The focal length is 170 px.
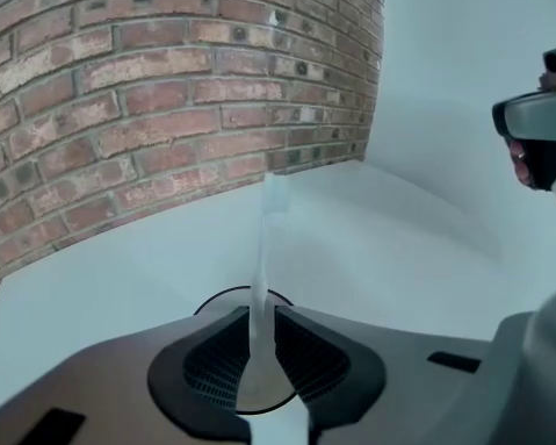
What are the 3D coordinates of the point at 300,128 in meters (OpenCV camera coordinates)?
(0.064, -0.264, 0.459)

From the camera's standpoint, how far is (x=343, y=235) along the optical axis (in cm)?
32.8

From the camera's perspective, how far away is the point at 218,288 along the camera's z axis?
0.22m

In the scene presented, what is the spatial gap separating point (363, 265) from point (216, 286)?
23.3cm

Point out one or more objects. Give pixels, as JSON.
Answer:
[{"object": "brick wall", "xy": [128, 80]}]

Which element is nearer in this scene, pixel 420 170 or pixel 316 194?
pixel 316 194

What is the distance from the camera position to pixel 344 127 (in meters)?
0.57

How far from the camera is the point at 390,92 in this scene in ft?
1.80

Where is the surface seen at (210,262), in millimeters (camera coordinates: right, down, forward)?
(-103, 61, 254)

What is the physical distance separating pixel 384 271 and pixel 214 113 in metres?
0.43

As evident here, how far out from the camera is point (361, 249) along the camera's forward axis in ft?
0.99

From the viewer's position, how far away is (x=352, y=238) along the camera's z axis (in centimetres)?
32.1

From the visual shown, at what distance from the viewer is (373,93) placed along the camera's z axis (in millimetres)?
571

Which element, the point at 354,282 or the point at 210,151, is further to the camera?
the point at 210,151

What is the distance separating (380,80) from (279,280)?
838 millimetres

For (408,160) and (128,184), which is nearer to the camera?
(128,184)

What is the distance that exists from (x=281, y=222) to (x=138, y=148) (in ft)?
1.00

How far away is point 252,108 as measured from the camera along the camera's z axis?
0.35 metres
